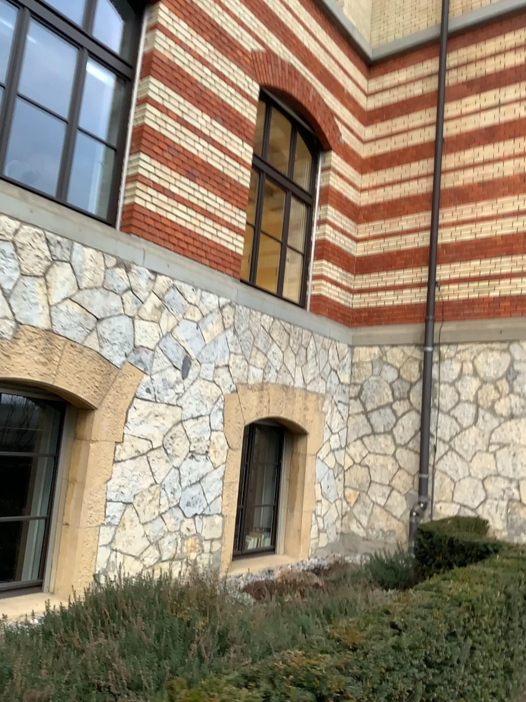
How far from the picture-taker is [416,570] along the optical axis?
4777 millimetres

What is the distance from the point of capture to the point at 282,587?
4445mm

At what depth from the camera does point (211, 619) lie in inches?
124

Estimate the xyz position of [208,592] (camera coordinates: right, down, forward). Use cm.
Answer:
(-32, 148, 345)

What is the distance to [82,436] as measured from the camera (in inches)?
193

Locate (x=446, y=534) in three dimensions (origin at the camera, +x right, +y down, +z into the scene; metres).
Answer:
(1.51, 1.57, 4.75)

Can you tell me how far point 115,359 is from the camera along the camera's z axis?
4973mm

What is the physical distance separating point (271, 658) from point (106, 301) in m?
3.61

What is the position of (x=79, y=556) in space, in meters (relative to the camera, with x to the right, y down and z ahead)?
(-1.49, 1.74, 4.73)

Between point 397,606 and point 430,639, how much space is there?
0.63 ft

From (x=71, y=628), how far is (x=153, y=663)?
643mm

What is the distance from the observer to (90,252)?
4789 millimetres

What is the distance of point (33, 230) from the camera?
4332mm

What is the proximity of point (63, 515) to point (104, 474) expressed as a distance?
0.47 meters

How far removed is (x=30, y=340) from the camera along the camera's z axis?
432 centimetres

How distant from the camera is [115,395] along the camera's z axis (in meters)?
4.90
